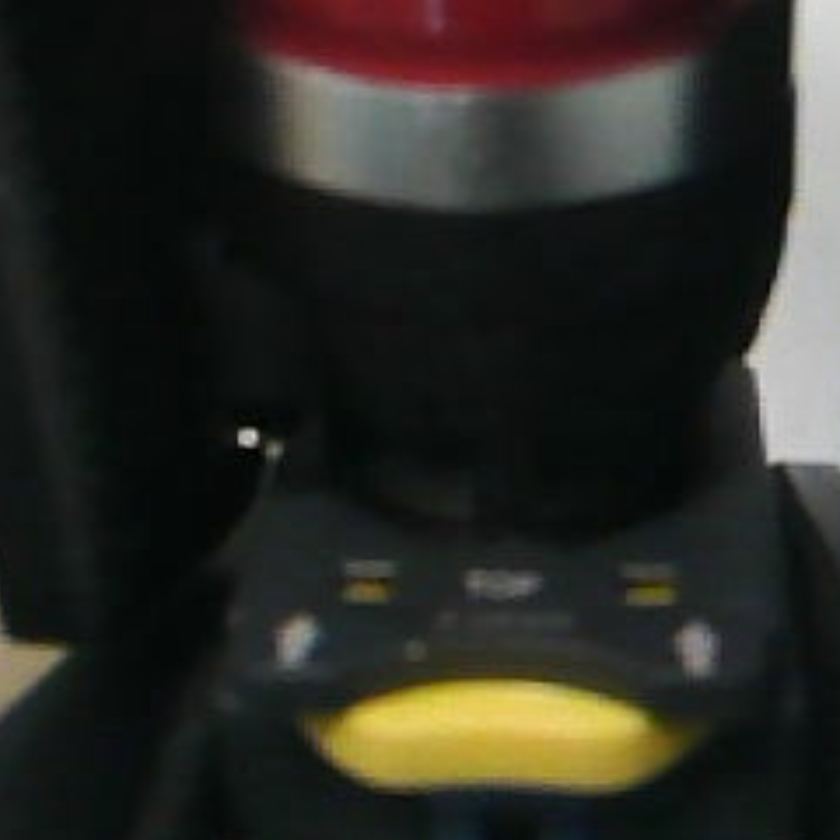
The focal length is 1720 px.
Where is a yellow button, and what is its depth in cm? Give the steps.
Pixel: (453, 736)
Edge pixels: (309, 732), (694, 739)
Size in pixels = sqrt((694 - 309)^2 + (739 - 732)^2) = 385 px
Actual size ≈ 1.9 cm
Depth = focal length * actual size / size in pixels = 1720 * 1.9 / 385 = 8.5 cm
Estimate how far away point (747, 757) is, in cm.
8.6
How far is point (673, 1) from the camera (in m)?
0.079
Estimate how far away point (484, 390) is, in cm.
8.3
